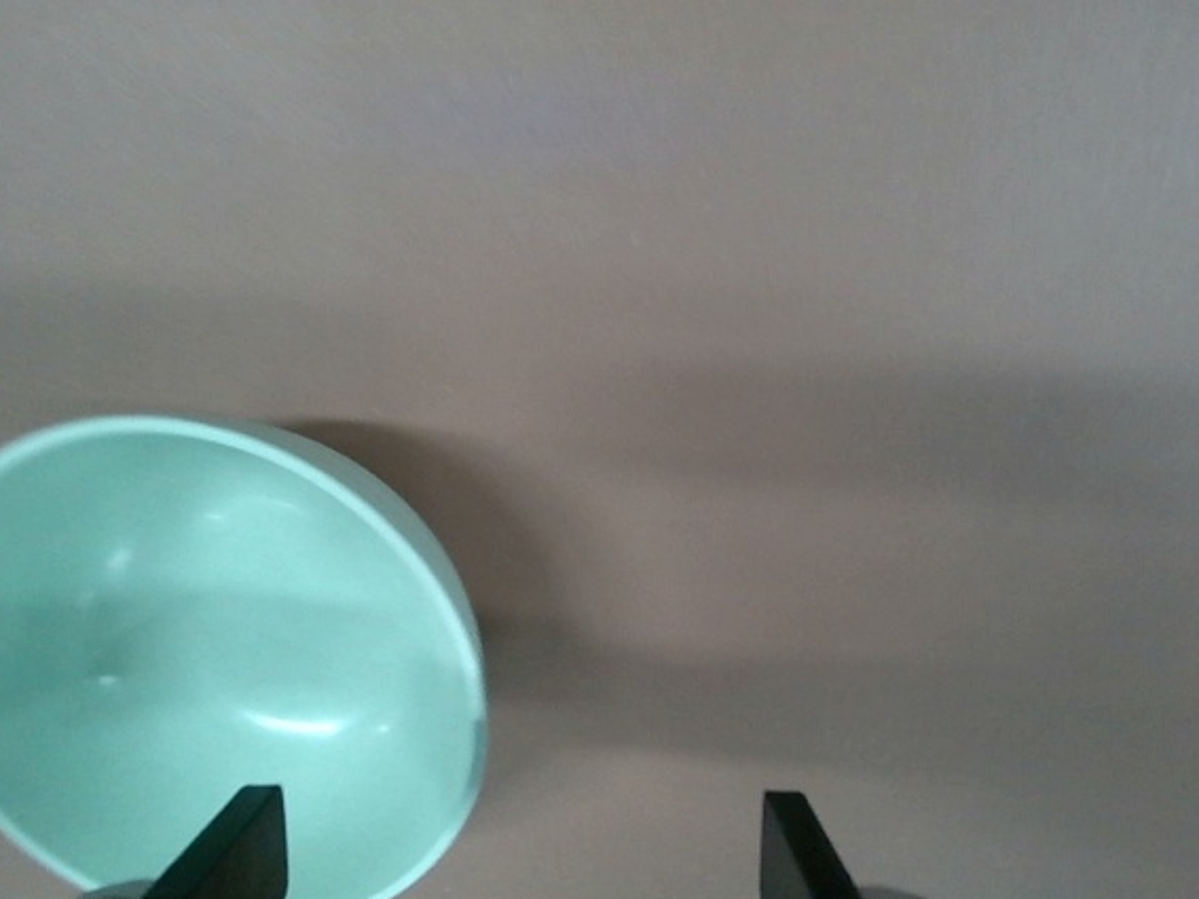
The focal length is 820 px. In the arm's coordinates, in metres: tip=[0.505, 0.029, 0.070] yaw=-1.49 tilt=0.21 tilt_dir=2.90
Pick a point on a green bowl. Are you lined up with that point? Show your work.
Green bowl: at (168, 612)
Going straight down, the gripper lands at: (561, 635)
Gap right in the picture ≈ -0.110 m
Gap up in the picture ≈ 0.011 m
Picture right, in the arm's axes = (cos(yaw), sin(yaw)) = (cos(-1.49), sin(-1.49)) = (0.081, -0.997)
Picture up, in the arm's axes = (-sin(yaw), cos(yaw)) = (0.997, 0.081)
Move = gap right × picture right + gap up × picture up = -0.110 × (0.081, -0.997) + 0.011 × (0.997, 0.081) = (0.002, 0.111) m
Target = tip + move = (0.505, 0.029) + (0.002, 0.111) = (0.507, 0.140) m
Distance to move = √(0.002² + 0.111²) = 0.111 m
Lined up (within 0.02 m)? 0.111 ≥ 0.02, so no
